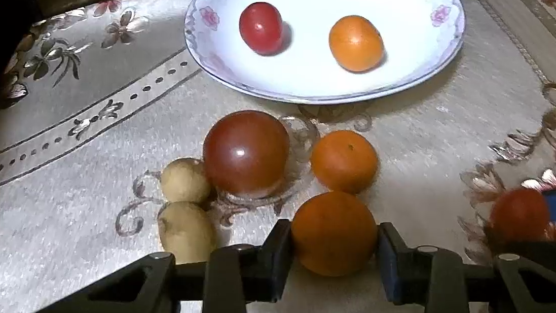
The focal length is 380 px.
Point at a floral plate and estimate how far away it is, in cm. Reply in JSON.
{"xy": [453, 34], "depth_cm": 21.2}
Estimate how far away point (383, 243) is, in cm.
13.1
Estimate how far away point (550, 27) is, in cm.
26.9
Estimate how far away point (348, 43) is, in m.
0.212
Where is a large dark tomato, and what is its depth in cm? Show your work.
Pixel: (247, 153)
Edges: (202, 154), (289, 154)
Span in pixels = 289 - 202 = 87 px
Actual span ≈ 4.0 cm
Distance from the camera = focal length * actual span / span in pixels = 380 * 4.0 / 87 = 17.5 cm
